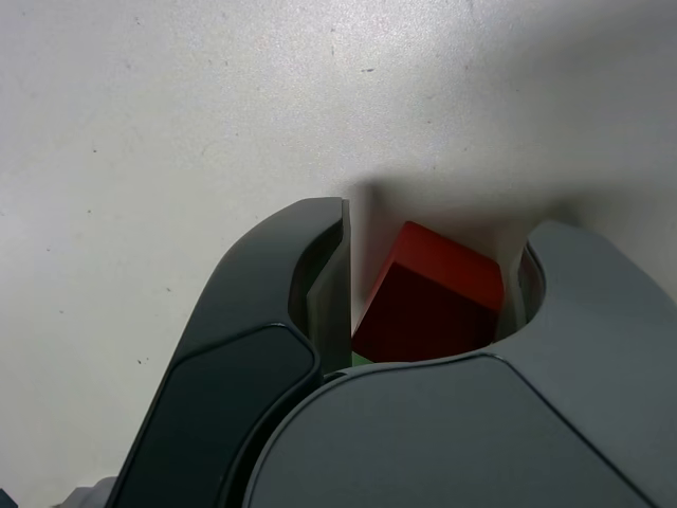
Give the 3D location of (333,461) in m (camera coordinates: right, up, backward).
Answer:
(0.000, -0.027, -0.053)

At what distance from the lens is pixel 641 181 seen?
13.2 cm

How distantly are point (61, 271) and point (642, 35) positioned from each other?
0.898 ft

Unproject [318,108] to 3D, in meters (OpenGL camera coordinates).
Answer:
(-0.006, 0.053, -0.150)

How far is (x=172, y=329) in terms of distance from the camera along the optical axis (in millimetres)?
223

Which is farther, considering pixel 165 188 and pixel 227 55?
pixel 165 188

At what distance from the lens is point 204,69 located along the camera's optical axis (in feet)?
0.509

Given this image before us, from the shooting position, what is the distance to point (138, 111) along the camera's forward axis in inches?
6.74

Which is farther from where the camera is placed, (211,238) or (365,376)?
(211,238)

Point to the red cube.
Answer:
(434, 291)

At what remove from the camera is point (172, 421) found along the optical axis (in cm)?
6.3

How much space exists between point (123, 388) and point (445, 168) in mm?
238

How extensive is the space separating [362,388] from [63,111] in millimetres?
192

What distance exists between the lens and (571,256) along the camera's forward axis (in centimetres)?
8.4

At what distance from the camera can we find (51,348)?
26.4 centimetres

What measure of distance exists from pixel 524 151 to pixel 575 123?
17 millimetres

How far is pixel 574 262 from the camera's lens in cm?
8.2

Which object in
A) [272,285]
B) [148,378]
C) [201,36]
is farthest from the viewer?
[148,378]
